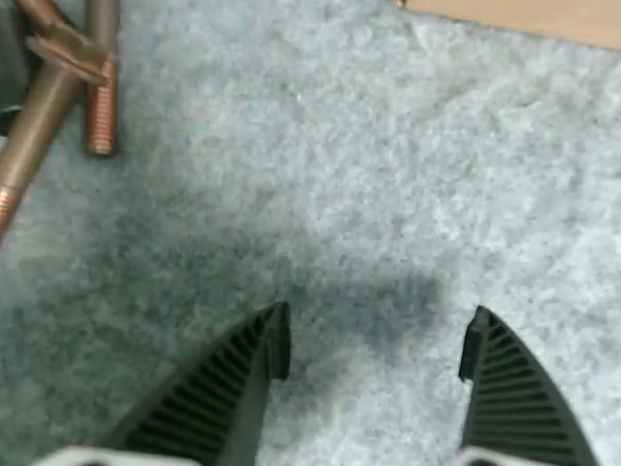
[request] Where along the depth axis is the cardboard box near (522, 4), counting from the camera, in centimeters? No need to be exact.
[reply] Approximately 13 cm.
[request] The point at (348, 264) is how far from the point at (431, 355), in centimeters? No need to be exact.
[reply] I'd say 3 cm.
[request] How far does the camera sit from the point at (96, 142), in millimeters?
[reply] Close to 132 mm.
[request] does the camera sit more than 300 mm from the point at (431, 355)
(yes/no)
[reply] no
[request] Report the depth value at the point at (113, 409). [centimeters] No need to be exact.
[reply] 13 cm or so.
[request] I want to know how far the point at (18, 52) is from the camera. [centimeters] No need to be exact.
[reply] 13 cm from the camera.
